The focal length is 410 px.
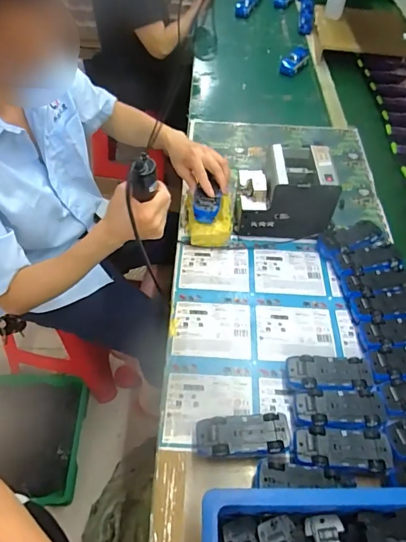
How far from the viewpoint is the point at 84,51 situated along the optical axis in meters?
1.71

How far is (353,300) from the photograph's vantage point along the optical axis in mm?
727

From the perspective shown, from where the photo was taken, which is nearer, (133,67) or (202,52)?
(202,52)

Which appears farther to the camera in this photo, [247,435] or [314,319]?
[314,319]

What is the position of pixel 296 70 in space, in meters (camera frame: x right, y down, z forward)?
(0.297, -0.637, 1.309)

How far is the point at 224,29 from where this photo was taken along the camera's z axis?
1.55m

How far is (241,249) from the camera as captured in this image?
0.84 metres

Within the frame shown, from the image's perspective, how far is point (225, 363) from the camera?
675 millimetres

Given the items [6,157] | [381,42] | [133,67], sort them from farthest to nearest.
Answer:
[133,67] > [381,42] > [6,157]

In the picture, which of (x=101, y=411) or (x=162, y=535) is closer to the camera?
(x=162, y=535)

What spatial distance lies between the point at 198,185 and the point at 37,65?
0.36 metres

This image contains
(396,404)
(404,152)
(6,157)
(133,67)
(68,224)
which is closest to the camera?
(396,404)

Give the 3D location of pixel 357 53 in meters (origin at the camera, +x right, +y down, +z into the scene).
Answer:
(0.491, -0.692, 1.307)

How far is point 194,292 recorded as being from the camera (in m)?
0.76

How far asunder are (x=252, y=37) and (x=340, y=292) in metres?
1.17

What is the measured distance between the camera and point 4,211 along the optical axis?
70.4cm

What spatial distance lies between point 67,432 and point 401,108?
1.35 m

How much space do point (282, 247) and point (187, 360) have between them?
12.36 inches

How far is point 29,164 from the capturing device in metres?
0.77

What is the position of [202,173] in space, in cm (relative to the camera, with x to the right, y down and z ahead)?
(-0.1, -19.5, 82.5)

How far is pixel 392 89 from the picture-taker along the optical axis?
1214 millimetres

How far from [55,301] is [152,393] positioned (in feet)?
1.90

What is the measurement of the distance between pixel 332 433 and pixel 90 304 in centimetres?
56.6
